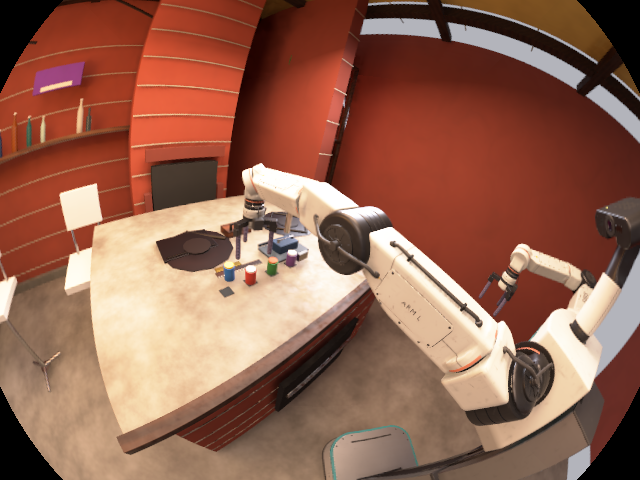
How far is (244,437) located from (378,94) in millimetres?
3214

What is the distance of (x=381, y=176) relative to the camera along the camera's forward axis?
2190mm

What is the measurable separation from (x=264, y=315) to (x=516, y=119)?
245.6 cm

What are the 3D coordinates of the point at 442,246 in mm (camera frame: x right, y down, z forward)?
(1267, 67, 1944)

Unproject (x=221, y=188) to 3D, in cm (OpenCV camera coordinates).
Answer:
(-85.2, -44.5, 166.2)

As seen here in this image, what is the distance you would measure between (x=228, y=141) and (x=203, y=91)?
0.507 m

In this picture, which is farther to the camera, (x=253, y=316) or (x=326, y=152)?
(x=326, y=152)

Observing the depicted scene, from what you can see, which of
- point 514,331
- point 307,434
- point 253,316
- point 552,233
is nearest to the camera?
point 253,316

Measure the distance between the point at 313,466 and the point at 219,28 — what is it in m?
3.072

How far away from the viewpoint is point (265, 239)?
110.1 centimetres

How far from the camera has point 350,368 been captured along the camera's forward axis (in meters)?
1.475

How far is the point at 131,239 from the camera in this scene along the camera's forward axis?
78.5 cm

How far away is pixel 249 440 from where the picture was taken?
2.692ft

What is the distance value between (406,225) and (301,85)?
1749 millimetres

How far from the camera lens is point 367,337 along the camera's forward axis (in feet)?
5.905

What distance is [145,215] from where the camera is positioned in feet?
3.318

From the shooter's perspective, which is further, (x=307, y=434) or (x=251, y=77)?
(x=251, y=77)

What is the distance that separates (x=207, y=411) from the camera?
0.330 metres

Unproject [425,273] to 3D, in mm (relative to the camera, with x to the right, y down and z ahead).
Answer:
(140, 44, 255)

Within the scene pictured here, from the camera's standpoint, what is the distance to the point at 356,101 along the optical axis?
2.095 m

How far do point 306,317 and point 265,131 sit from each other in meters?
1.931

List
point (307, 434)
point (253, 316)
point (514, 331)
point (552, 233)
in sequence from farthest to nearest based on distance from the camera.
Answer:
point (514, 331), point (552, 233), point (307, 434), point (253, 316)

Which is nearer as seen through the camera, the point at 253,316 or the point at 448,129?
the point at 253,316
